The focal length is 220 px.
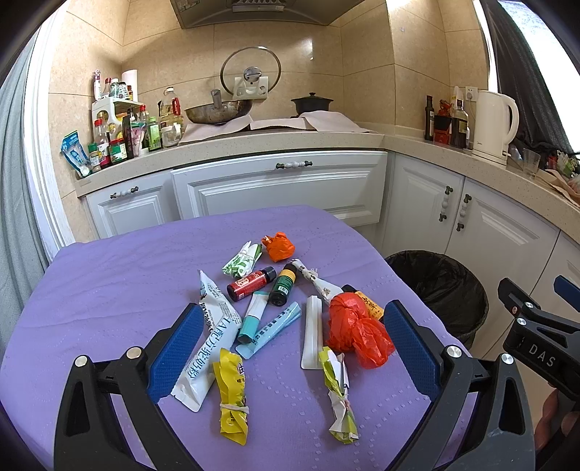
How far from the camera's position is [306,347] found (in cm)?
21.2

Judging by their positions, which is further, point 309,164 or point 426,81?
point 426,81

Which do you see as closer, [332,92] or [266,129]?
[266,129]

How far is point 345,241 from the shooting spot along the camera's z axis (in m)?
0.396

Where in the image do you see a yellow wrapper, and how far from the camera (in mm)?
[232, 395], 152 mm

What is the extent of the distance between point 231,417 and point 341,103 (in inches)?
59.11

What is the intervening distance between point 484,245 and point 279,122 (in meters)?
0.794

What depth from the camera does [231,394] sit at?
0.498 feet

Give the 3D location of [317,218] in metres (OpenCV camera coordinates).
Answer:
(0.053, -0.055, 0.490)

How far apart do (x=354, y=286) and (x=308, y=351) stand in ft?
0.402

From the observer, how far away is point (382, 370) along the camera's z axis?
185 mm

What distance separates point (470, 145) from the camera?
0.695m

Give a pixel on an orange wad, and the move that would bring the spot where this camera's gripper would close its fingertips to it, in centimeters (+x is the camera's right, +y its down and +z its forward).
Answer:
(278, 246), offset (-2.2, -2.9, 21.2)

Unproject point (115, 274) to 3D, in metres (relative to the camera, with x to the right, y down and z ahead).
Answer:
(-0.339, 0.059, 0.322)

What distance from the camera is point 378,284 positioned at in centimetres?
29.4

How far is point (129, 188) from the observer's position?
0.590m

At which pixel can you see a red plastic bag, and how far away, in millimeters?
[353,332], 191 millimeters

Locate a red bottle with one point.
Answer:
[250,283]

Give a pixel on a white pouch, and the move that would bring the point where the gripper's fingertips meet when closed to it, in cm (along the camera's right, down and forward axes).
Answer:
(208, 348), offset (-7.9, 6.4, 5.1)

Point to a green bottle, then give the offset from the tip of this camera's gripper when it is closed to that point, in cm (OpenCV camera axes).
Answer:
[283,284], offset (-1.2, 1.7, 14.5)

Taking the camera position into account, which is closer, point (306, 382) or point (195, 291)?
point (306, 382)

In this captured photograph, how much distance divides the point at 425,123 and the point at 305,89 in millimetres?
706

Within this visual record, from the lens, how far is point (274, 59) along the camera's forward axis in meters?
0.905
